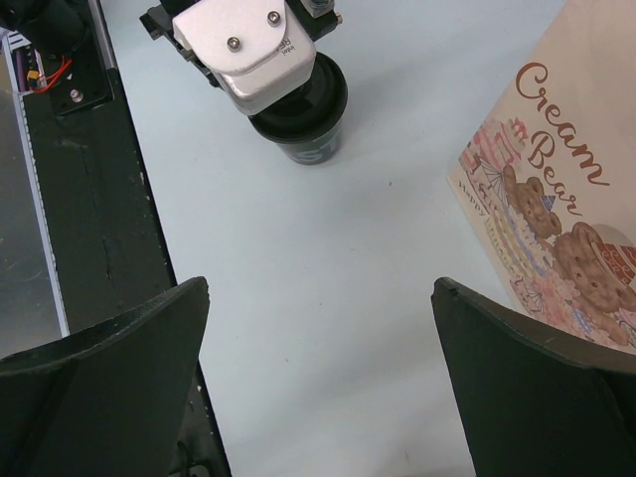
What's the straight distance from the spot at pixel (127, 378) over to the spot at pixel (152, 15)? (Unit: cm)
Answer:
23.1 centimetres.
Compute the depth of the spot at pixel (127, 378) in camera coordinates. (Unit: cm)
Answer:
8.9 centimetres.
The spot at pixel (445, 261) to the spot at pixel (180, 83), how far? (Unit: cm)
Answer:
36.0 centimetres.
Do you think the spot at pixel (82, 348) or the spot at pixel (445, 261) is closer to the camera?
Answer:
The spot at pixel (82, 348).
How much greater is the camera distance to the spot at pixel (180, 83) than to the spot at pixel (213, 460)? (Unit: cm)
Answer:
8.2 centimetres.
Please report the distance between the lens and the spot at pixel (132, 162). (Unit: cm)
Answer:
43.6 centimetres.
